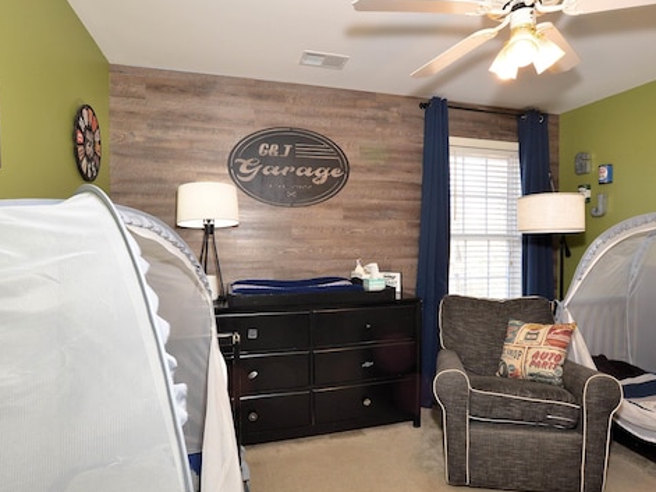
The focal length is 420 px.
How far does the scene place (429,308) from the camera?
3.40 m

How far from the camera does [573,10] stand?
57.8 inches

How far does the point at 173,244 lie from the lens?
154cm

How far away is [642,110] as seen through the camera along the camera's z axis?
310 centimetres

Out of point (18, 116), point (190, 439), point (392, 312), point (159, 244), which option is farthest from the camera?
point (392, 312)

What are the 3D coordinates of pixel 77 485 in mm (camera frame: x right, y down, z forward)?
(-465, 447, 810)

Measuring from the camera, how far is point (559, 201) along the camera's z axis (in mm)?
2666

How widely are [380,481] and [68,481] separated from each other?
193cm

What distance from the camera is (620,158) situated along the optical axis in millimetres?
3304

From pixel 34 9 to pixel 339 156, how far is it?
204cm

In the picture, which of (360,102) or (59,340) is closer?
(59,340)

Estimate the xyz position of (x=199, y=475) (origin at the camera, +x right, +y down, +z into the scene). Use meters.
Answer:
(-0.53, 0.97, 1.79)

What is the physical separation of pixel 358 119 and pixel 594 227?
2.30 metres

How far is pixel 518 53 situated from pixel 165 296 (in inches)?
67.7

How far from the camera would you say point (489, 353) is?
2711 mm

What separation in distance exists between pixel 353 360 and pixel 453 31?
217cm

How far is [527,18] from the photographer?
1.49m

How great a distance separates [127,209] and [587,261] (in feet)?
8.56

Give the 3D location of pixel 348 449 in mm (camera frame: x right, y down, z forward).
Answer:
(142, 1314, 2693)

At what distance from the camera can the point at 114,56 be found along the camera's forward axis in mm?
2876

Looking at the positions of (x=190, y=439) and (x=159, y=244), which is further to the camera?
(x=190, y=439)

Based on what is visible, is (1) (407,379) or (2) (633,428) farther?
(1) (407,379)

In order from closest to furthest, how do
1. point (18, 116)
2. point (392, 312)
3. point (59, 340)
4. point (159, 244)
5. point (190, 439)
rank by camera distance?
point (59, 340), point (159, 244), point (18, 116), point (190, 439), point (392, 312)
